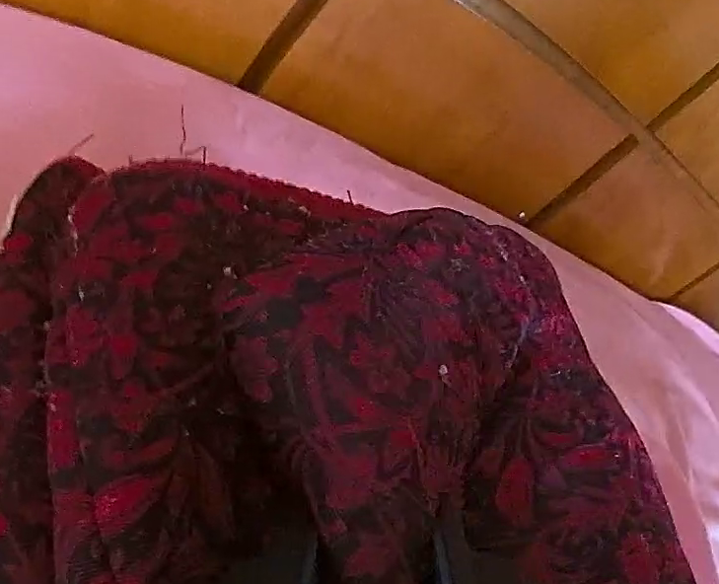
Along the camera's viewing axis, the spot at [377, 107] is 21 inches out.
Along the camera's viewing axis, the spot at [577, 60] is 21 inches out.
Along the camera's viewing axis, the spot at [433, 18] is 18 inches out.
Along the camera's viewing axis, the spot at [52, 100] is 11 inches out.
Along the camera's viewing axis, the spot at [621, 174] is 26 inches out.
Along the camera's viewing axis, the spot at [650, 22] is 19 inches out.
